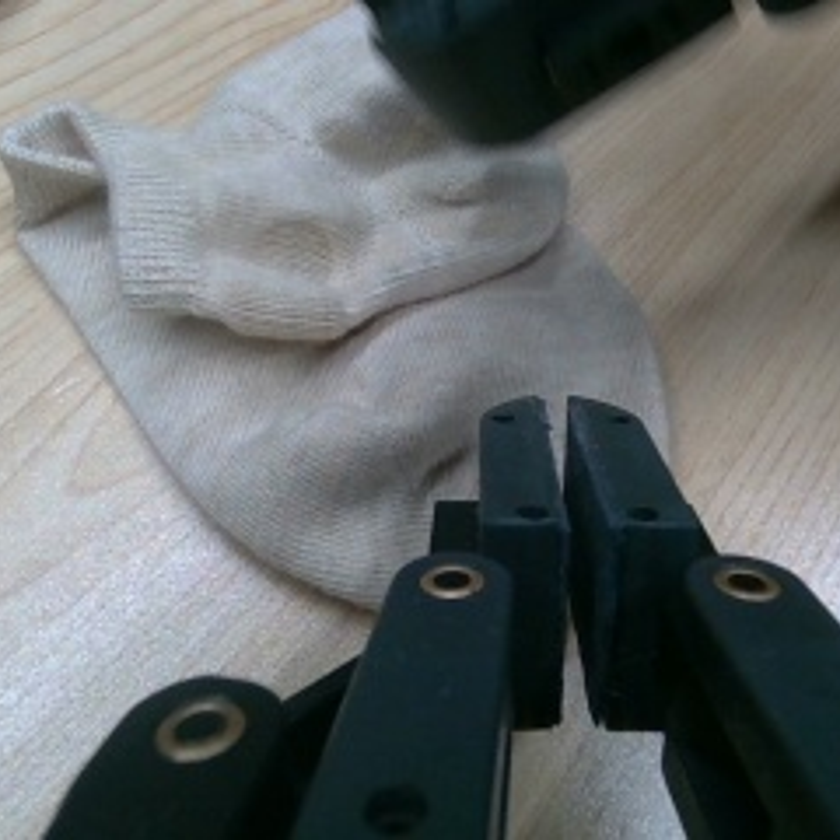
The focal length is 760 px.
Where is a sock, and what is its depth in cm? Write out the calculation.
Pixel: (323, 271)
Edges: (127, 402), (555, 157)
Span in pixels = sqrt((555 - 127)^2 + (402 - 157)^2) = 493 px
Real span: about 8.6 cm
Depth = focal length * real span / span in pixels = 760 * 8.6 / 493 = 13.3 cm
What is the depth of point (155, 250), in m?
0.117
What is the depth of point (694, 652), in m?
0.064
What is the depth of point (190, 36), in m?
0.164
